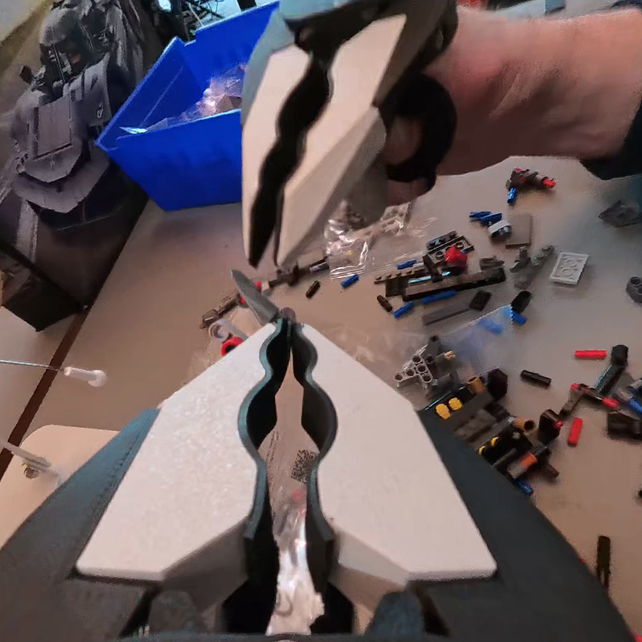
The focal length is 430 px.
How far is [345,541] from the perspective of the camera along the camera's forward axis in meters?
0.064

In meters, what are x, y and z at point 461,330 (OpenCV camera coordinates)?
(0.092, 0.010, 0.301)

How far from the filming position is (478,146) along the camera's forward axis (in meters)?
0.254

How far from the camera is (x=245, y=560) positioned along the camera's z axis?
0.217 ft

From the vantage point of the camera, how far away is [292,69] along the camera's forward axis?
196mm

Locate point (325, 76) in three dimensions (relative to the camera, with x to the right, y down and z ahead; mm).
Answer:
(0, -102, 200)

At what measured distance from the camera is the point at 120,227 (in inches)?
20.97

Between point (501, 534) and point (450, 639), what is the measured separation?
0.82 inches

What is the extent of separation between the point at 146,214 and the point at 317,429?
21.06 inches

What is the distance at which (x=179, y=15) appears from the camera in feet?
9.376

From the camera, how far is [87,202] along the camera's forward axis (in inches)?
19.27

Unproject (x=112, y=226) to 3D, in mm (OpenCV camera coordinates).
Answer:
(-256, -108, 519)

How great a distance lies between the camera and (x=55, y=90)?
0.461 meters

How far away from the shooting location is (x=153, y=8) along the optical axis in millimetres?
2793
